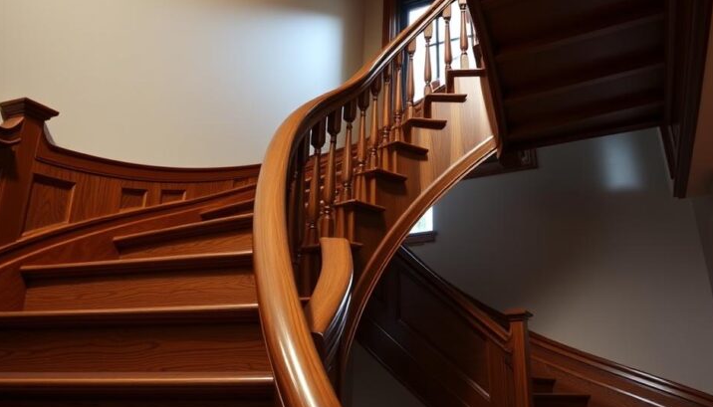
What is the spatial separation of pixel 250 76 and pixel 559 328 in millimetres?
3085

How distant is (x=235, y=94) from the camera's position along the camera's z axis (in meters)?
3.71

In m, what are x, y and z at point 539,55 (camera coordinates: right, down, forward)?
(0.82, -0.67, 2.25)

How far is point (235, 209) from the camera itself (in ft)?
8.62

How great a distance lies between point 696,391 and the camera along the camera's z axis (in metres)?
3.32

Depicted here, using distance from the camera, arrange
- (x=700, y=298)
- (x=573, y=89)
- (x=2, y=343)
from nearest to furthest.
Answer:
(x=2, y=343) < (x=573, y=89) < (x=700, y=298)

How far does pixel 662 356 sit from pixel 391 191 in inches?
104

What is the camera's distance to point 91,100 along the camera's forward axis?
2834 millimetres

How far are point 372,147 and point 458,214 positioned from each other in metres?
2.56

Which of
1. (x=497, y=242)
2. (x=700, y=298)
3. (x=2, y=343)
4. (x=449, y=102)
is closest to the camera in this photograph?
(x=2, y=343)

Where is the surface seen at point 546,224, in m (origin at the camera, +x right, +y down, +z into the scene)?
(1.64, 0.18, 4.33)

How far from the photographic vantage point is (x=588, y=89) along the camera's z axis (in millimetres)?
2417

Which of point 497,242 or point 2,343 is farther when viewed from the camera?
point 497,242

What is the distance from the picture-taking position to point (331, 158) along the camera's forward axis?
2.03 m

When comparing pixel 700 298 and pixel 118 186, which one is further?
pixel 700 298

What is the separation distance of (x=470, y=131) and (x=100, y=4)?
2.14m

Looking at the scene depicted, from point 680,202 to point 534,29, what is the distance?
2533 millimetres

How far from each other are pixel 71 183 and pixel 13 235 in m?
0.40

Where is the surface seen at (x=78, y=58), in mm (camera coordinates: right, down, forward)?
(-1415, -748, 2810)

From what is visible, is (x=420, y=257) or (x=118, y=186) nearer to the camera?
(x=118, y=186)

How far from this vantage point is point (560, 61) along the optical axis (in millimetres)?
2275

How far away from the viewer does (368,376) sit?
4467 millimetres

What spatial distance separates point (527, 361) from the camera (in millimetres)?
2813
